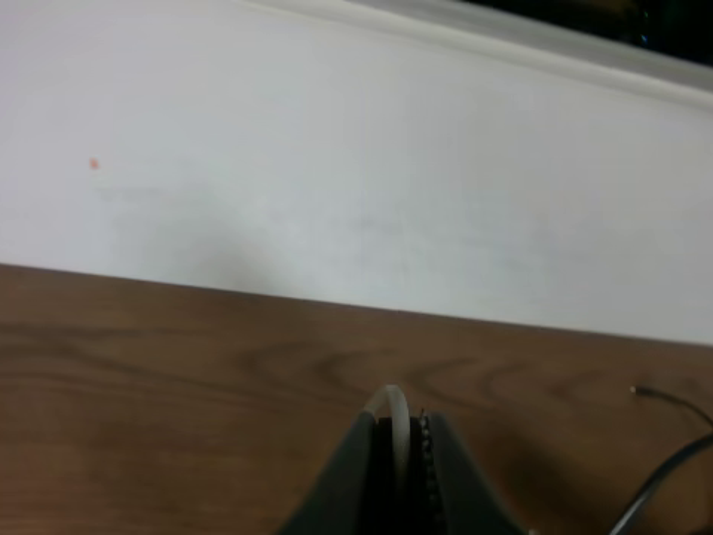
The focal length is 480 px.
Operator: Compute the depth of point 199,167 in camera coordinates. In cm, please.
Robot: It's roughly 50.2 cm from the lens.
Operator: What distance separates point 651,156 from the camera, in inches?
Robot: Close to 18.9 in.
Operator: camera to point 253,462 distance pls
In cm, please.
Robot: Roughly 49.3 cm from the viewpoint.
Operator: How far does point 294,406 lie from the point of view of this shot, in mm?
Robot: Depth: 542 mm.
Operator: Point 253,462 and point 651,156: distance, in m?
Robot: About 0.519 m, straight-line.
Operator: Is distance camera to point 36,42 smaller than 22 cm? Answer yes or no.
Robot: no
